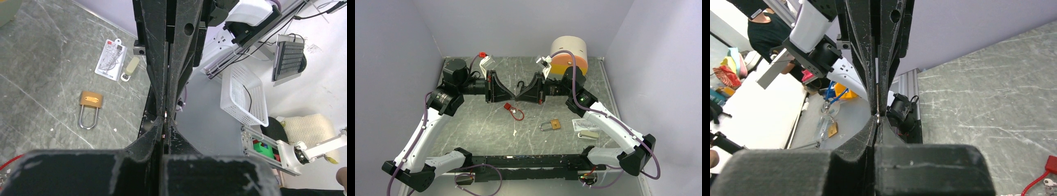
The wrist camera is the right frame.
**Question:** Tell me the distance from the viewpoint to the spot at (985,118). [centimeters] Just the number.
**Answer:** 51

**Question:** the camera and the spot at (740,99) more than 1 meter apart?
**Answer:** Yep.

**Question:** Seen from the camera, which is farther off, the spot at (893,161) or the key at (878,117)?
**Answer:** key at (878,117)

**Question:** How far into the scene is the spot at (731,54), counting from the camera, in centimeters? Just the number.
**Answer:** 250

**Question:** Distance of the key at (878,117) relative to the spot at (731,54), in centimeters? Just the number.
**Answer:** 329

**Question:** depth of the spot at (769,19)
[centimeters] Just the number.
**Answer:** 143

